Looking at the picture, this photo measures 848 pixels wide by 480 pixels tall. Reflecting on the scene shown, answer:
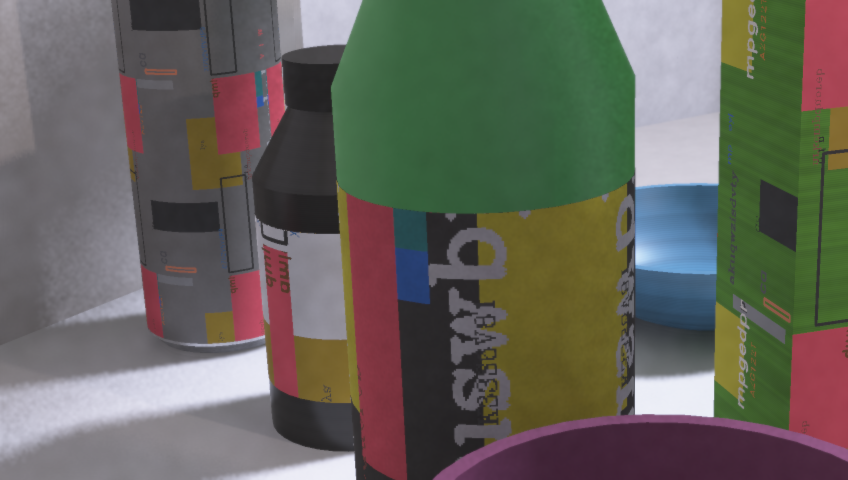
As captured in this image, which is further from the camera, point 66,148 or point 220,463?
point 66,148

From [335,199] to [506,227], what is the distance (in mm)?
137

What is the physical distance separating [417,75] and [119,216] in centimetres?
30.5

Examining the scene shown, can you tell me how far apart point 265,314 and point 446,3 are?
180 mm

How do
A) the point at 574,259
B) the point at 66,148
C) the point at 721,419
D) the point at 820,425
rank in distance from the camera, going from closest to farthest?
the point at 721,419
the point at 574,259
the point at 820,425
the point at 66,148

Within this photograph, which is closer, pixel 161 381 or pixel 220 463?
pixel 220 463

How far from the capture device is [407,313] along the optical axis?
25.0cm

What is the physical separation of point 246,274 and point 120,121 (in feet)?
0.31

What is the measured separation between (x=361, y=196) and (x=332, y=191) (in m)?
0.12

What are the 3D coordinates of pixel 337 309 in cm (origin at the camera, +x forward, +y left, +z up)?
(38.1, 2.4, -1.9)

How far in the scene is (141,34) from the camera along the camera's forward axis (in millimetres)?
436

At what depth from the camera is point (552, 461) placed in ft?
0.72

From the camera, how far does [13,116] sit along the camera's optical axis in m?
0.47

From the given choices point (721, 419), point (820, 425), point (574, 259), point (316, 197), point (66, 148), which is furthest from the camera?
point (66, 148)

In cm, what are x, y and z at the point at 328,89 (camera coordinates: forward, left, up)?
(37.4, 2.6, 4.0)

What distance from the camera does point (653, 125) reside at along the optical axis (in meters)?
3.83

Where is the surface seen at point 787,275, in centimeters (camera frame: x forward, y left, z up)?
(33.6, -8.7, -0.9)

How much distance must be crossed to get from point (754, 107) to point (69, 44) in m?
0.26

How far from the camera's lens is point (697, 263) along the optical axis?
518 mm

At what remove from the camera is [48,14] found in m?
0.48

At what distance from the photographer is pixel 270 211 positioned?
38.2 centimetres

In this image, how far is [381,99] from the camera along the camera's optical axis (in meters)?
0.24

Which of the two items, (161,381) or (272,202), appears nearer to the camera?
(272,202)
